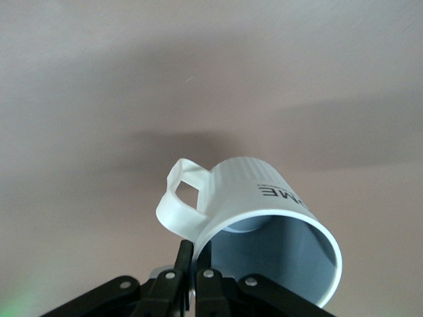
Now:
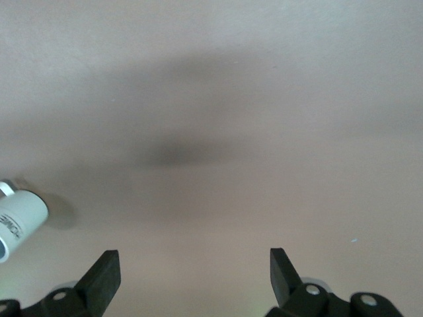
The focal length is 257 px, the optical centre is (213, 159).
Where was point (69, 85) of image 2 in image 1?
[130, 64]
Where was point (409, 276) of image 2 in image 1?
out of view
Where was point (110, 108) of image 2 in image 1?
[181, 92]
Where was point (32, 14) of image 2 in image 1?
out of view
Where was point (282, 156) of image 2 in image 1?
[392, 144]
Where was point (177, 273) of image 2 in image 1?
hidden
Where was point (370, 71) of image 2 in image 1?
out of view
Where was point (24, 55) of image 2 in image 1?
[74, 27]
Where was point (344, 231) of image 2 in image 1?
out of view
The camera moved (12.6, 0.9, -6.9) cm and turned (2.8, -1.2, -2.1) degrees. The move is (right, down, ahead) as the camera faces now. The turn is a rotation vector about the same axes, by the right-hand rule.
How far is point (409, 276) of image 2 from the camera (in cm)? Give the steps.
Same point in image 1: out of view, so can't triangulate
Depth by eye ~ 44.2 cm
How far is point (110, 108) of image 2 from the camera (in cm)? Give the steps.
Same point in image 1: (181, 92)
Lens distortion: small
Without the rotation = (181, 92) rotated by (-2.8, 1.2, 2.1) degrees = (189, 104)
Parallax in x = 189 - 110 = 79 px
Pixels from centre = 189 - 213 = -24 px
Depth = (focal length * move right - pixels from centre * move ahead) / parallax = (257 * 12.6 - (-24) * (-6.9)) / 79 = (3238.2 - 165.6) / 79 = 3072.6 / 79 = 38.9 cm
